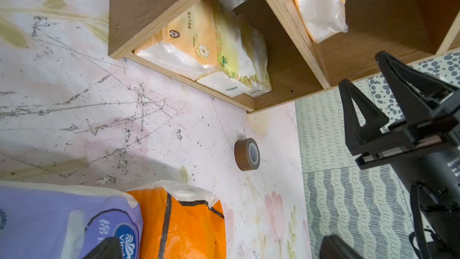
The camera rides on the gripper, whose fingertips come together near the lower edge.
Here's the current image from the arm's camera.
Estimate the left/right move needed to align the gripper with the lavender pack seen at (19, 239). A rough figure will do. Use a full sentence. The horizontal offset in the image from the tool tip to the lavender pack seen at (19, 239) is 10 cm to the left.
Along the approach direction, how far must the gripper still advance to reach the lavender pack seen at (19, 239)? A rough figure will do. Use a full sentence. To be level with the lavender pack seen at (19, 239), the gripper must still advance 1 cm.
